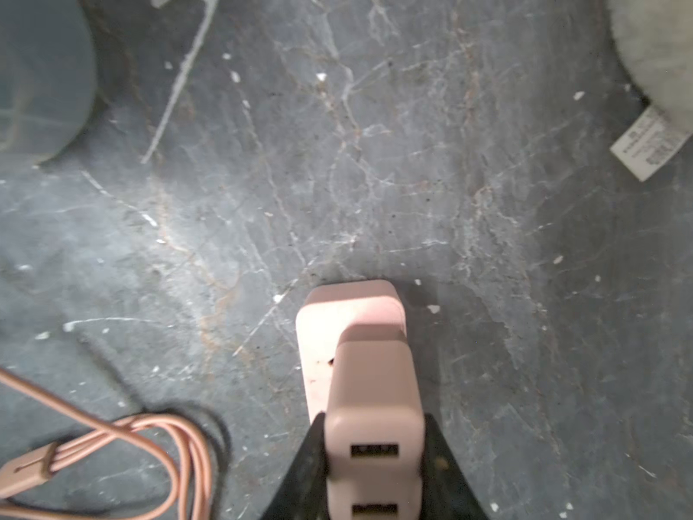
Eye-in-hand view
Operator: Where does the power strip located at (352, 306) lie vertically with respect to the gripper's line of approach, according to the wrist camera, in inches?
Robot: 0.9 inches up
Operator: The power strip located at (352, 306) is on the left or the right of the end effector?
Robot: left
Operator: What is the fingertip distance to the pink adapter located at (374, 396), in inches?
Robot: ~1.1 inches
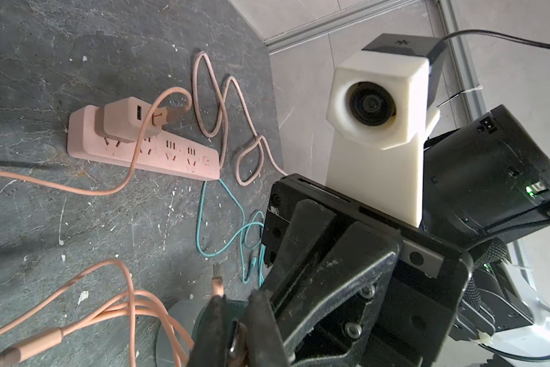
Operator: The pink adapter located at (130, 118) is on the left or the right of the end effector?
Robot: left
